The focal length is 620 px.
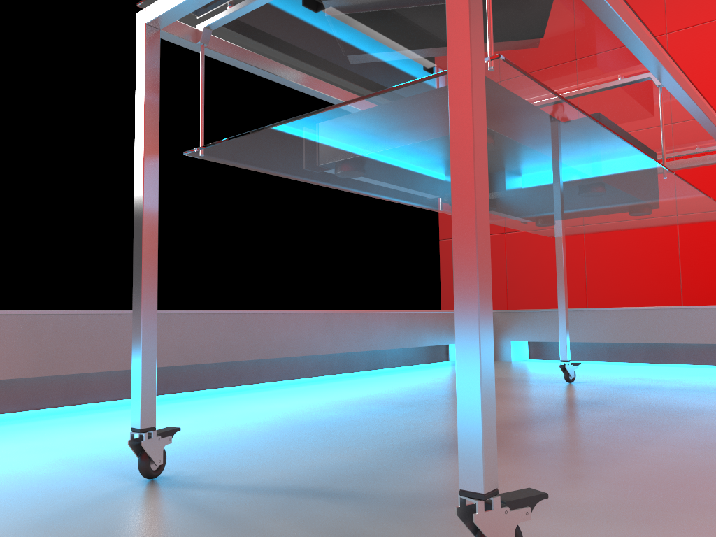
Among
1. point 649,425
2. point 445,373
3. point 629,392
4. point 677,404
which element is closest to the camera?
point 649,425

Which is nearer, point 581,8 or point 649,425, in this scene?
point 581,8

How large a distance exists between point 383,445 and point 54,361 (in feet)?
2.77

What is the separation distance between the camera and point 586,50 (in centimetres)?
109

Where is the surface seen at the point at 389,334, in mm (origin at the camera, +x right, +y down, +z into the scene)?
(123, 260, 2444)

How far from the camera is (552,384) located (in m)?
2.01

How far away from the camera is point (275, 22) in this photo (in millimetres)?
970

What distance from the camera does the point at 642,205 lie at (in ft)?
4.74

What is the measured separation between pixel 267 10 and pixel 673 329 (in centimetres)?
227

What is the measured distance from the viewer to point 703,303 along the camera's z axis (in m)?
3.21

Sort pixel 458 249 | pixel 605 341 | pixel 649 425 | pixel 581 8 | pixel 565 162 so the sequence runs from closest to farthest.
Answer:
pixel 458 249 < pixel 581 8 < pixel 565 162 < pixel 649 425 < pixel 605 341

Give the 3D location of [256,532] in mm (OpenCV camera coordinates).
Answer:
(-107, 277, 651)

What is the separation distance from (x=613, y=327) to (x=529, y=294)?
1.11 metres

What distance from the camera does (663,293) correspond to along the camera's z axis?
3.33 metres

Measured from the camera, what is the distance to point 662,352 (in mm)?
2772

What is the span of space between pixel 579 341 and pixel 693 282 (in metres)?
0.91

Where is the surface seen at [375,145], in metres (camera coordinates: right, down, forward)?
(0.03, -0.18, 0.91)

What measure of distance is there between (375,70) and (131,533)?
869 mm

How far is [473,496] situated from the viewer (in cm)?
52

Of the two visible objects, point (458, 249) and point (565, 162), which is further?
point (565, 162)

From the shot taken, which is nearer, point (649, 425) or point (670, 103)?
point (649, 425)

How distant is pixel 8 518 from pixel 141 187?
445 millimetres

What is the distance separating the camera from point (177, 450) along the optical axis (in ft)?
3.50
